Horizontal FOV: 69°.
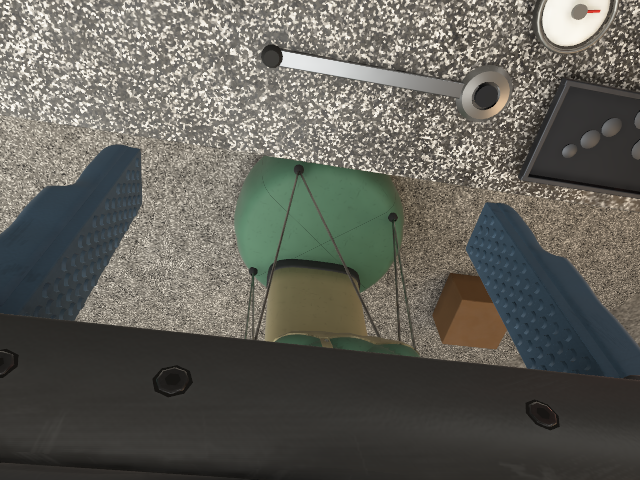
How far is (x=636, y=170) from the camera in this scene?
645 mm

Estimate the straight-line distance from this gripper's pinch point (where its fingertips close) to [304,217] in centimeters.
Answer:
117.9

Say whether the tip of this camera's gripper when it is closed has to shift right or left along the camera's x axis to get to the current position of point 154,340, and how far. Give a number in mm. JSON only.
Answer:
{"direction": "left", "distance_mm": 21}

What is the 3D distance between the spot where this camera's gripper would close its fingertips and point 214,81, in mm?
471

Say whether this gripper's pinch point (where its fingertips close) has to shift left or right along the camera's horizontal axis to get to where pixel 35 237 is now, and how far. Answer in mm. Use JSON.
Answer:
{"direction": "left", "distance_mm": 57}

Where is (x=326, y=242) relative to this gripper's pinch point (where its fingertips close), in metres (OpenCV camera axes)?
(0.021, 0.020, 1.227)

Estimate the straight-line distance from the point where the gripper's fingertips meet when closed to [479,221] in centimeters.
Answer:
5.6

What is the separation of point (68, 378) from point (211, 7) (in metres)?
0.552

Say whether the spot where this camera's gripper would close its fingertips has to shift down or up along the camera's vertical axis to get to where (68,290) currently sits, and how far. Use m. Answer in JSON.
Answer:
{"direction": "down", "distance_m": 0.023}

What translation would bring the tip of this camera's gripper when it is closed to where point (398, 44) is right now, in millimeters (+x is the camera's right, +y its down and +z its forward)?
(95, -222, 400)

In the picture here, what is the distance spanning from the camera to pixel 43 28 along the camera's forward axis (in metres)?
0.526

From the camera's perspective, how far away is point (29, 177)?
1460 mm

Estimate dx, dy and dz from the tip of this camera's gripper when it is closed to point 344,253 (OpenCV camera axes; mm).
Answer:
(76, 54, 1252)

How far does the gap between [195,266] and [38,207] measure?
1624 millimetres

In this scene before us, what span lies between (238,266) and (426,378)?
5.416 ft

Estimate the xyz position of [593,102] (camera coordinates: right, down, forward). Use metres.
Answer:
(0.349, -0.176, 0.589)

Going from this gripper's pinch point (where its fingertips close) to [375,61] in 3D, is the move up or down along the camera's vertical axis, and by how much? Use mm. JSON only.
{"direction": "up", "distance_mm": 205}

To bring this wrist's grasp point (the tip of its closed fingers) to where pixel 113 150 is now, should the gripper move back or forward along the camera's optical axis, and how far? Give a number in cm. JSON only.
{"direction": "back", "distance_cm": 1.9}

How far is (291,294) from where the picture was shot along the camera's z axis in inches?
50.22

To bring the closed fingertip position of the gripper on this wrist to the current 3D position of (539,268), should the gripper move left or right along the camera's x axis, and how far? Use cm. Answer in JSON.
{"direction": "right", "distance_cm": 6.0}
